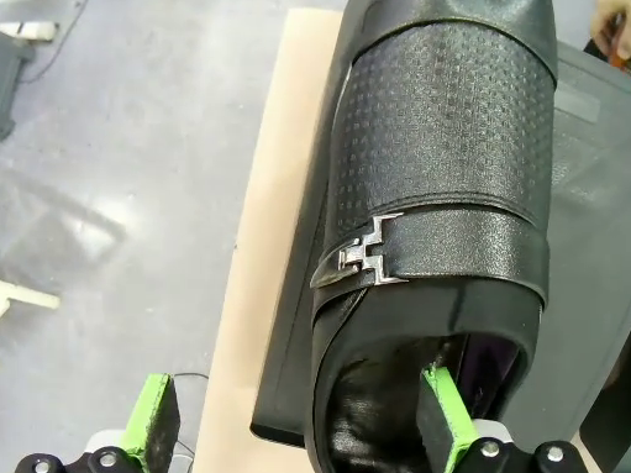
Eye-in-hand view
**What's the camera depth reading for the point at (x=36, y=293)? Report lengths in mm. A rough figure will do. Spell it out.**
One thousand eighty millimetres

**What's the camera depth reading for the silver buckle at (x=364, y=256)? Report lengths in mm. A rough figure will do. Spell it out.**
One hundred forty-four millimetres

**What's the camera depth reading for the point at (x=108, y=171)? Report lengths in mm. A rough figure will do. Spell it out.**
One thousand one hundred sixty-six millimetres

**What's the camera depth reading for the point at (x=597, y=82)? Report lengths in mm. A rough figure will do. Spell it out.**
One hundred eighty-nine millimetres

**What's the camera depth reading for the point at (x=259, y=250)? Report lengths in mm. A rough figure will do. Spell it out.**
Three hundred six millimetres

